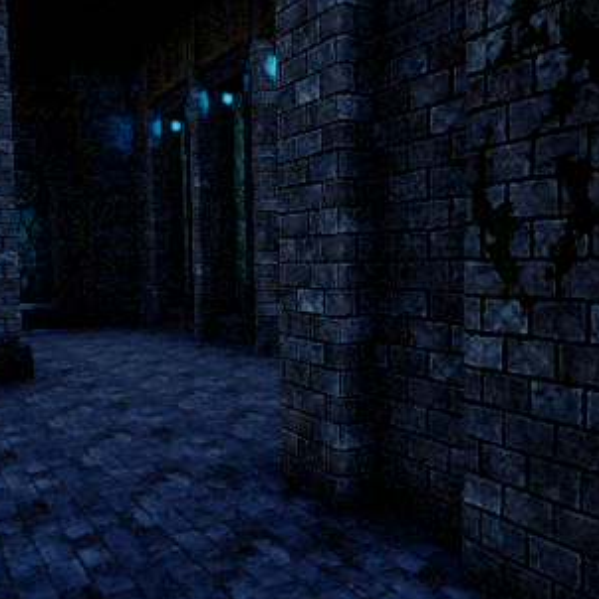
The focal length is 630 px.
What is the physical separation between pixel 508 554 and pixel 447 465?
0.80 metres

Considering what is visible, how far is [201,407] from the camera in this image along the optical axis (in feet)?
24.8

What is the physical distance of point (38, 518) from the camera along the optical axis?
4276 mm

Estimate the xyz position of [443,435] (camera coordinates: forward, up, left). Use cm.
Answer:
(392, -85, -88)

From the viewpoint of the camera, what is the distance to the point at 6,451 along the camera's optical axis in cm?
586

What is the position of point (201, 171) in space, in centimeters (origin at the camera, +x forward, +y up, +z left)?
(1420, 283, 221)

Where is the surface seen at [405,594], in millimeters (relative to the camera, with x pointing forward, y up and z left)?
(3265, -1533, -546)

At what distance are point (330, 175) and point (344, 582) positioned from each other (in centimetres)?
254

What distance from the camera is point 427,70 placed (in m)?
3.92

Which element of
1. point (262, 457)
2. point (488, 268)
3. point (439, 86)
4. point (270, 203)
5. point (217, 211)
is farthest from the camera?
point (217, 211)

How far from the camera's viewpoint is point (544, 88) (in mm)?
2898

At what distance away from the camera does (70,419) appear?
704 centimetres

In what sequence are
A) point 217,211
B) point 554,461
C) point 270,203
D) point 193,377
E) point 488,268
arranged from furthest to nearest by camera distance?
point 217,211 > point 270,203 > point 193,377 > point 488,268 > point 554,461

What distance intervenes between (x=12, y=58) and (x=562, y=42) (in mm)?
16733

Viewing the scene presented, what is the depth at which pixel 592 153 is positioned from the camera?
2.71 m

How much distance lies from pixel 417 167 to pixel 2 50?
783cm

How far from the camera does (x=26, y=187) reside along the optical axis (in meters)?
17.0

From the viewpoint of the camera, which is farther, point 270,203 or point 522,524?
point 270,203

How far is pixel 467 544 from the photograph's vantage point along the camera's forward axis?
11.1 ft

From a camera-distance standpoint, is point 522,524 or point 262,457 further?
point 262,457

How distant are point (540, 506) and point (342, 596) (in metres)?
1.10

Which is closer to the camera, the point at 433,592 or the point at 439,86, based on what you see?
the point at 433,592

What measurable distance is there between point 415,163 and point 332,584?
2535 millimetres
